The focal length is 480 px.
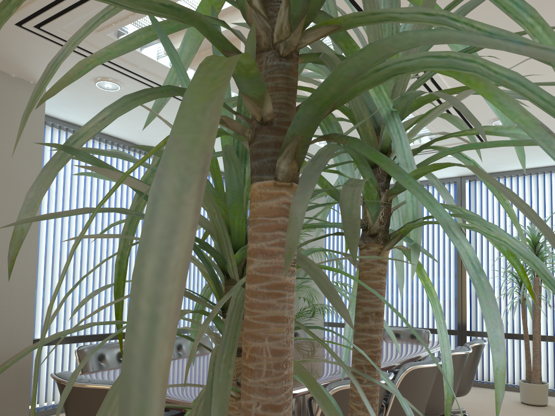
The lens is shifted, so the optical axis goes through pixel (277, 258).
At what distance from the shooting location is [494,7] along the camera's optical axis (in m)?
2.89

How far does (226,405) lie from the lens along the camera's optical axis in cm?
38

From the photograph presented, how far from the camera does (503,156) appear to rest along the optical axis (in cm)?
601

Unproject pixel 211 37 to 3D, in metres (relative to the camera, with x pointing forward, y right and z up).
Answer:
(0.45, -0.06, 0.21)

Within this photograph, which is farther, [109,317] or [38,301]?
[109,317]

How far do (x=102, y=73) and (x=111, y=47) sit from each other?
3.71 m

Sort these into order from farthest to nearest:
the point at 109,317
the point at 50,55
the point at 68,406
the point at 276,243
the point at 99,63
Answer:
the point at 109,317, the point at 50,55, the point at 68,406, the point at 99,63, the point at 276,243

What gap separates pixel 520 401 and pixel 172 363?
4.57 metres

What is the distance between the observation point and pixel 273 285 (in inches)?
17.0

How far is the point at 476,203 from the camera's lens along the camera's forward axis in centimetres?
706

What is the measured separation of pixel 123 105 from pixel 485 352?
7203 millimetres

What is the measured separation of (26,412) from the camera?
13.1ft

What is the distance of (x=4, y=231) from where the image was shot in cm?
387

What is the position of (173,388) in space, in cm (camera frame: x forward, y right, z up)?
(268, -58, -72)

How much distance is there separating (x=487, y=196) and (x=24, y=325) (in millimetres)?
6163

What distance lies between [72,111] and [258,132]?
4.93 m

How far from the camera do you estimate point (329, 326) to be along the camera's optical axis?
8168 millimetres

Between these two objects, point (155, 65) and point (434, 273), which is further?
point (434, 273)

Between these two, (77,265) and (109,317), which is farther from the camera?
(109,317)

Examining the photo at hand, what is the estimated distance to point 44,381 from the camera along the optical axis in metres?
4.90

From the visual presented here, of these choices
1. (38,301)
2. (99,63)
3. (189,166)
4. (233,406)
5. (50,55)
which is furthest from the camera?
(38,301)

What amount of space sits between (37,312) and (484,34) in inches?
209

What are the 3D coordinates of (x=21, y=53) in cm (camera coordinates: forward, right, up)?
(358, -192, 154)
